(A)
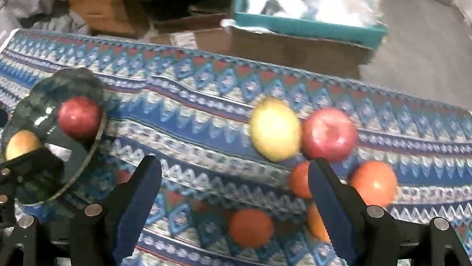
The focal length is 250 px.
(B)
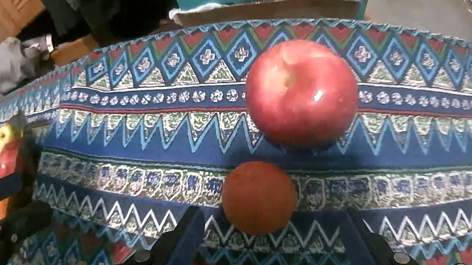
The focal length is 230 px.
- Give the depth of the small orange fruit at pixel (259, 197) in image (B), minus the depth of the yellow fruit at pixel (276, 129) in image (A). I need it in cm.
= -16.0
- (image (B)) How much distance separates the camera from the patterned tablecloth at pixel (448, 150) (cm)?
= 15.7
